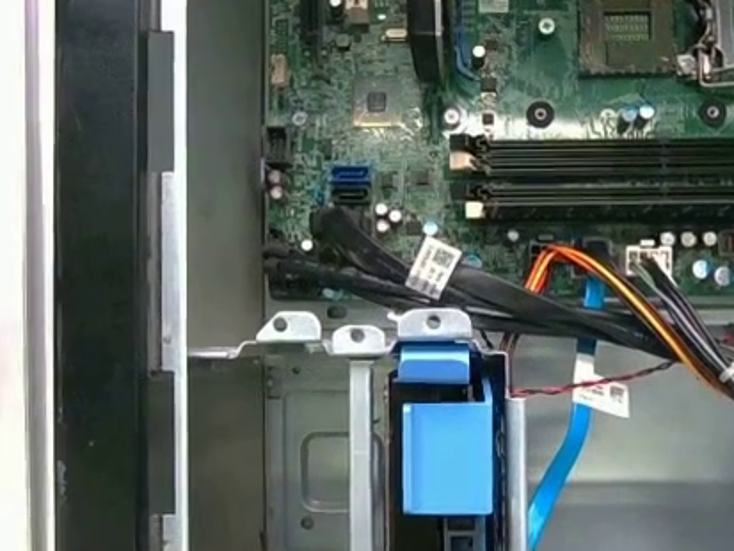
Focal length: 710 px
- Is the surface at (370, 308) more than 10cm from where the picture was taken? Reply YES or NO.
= YES.
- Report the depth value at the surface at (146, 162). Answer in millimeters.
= 163
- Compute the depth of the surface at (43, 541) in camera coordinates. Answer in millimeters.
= 338
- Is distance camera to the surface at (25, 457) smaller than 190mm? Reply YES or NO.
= NO.
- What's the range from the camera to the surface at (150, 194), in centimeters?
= 16.3
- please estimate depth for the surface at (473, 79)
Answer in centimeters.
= 31.2
